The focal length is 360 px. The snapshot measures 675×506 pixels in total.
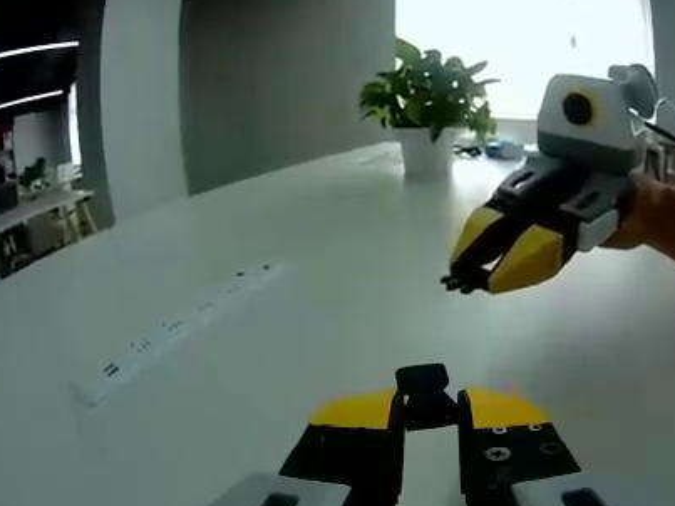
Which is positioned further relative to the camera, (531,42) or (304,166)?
(531,42)

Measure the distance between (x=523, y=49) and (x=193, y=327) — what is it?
2.32 meters

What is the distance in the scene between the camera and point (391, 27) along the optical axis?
2.03 m

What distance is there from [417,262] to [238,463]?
296 mm

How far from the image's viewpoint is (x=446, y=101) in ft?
2.55

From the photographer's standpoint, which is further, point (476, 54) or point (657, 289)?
point (476, 54)

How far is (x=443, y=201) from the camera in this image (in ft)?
2.09

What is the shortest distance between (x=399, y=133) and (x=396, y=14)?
1703mm

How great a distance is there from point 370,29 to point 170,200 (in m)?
1.84

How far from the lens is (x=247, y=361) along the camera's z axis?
26.8cm

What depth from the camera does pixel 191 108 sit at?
3.11m

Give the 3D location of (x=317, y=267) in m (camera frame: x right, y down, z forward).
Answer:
(-0.024, 0.017, 0.421)

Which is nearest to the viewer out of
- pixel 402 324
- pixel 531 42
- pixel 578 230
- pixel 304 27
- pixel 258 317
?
pixel 578 230

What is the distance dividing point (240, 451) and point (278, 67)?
111.77 inches

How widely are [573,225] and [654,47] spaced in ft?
7.65

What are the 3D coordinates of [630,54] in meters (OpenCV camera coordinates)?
(1.715, -1.222, 1.348)

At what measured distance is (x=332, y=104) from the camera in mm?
2425

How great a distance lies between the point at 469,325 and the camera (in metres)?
0.27

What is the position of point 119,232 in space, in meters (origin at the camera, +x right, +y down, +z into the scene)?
(-0.493, -0.034, 0.684)

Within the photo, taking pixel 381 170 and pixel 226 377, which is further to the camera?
pixel 381 170

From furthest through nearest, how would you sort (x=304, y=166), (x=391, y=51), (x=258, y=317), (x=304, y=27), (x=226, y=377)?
(x=304, y=27)
(x=391, y=51)
(x=304, y=166)
(x=258, y=317)
(x=226, y=377)

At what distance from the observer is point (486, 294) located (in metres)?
0.32

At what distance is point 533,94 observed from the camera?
1.80m
